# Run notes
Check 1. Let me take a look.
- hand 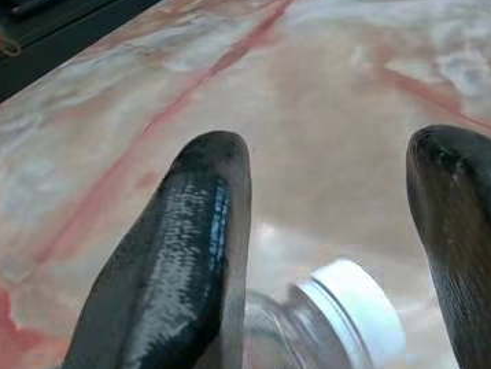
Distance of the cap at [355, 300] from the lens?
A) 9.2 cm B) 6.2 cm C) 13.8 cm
C
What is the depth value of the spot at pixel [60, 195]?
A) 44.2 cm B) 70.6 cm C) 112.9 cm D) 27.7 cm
D
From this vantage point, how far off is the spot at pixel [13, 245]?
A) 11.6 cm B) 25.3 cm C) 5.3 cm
B
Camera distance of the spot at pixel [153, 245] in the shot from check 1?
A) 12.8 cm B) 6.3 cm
B
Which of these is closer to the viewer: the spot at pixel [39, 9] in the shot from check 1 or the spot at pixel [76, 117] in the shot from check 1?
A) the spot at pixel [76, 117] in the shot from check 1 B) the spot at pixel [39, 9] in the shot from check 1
A
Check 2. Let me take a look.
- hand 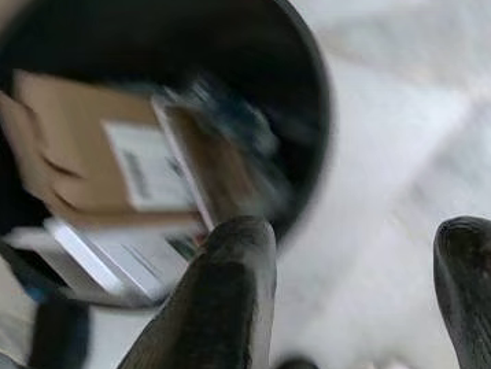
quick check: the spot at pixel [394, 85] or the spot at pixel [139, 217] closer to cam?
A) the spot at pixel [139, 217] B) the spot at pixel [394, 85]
A
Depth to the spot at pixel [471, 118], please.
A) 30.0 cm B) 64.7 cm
B
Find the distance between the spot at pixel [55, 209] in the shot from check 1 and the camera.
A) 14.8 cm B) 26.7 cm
B
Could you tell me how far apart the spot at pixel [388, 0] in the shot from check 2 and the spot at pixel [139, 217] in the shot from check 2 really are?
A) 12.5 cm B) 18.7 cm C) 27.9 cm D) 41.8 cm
D
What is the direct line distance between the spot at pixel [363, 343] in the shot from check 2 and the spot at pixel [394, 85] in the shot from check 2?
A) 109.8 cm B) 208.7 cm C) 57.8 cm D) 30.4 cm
D
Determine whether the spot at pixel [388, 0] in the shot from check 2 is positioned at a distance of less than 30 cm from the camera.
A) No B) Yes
A
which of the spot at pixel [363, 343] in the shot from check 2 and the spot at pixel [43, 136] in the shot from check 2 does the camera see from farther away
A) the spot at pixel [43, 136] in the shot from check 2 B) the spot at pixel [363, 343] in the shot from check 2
B
